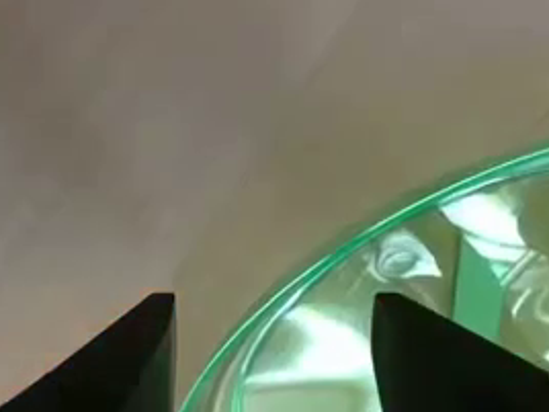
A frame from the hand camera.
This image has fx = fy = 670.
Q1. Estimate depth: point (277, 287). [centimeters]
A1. The camera is 13.4 centimeters from point (277, 287).

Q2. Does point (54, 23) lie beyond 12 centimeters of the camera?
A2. No.

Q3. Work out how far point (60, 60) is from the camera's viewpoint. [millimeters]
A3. Looks like 88 millimeters.

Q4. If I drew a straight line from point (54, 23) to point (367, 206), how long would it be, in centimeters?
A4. Somewhere around 6.6 centimeters.

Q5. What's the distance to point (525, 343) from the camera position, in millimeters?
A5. Around 174 millimeters.

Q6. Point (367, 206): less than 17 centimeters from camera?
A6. Yes.

